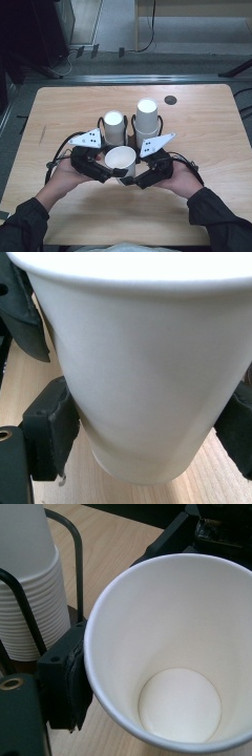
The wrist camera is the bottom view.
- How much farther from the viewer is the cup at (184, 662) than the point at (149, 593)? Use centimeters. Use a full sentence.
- The cup at (184, 662) is more remote from the camera than the point at (149, 593) by 4.9cm.
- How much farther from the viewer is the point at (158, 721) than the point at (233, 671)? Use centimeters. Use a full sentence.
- The point at (158, 721) is more remote from the camera than the point at (233, 671) by 2.2cm.
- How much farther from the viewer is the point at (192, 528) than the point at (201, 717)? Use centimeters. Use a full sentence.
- The point at (192, 528) is more remote from the camera than the point at (201, 717) by 2.6cm.
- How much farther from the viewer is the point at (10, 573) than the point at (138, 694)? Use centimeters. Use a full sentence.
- The point at (10, 573) is more remote from the camera than the point at (138, 694) by 3.0cm.
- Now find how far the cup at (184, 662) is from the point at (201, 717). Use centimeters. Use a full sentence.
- In the real scene, the point at (201, 717) and the cup at (184, 662) are separated by 3.6cm, point to point.
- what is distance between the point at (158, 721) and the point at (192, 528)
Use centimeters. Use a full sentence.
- The Euclidean distance from the point at (158, 721) to the point at (192, 528) measures 12.9cm.
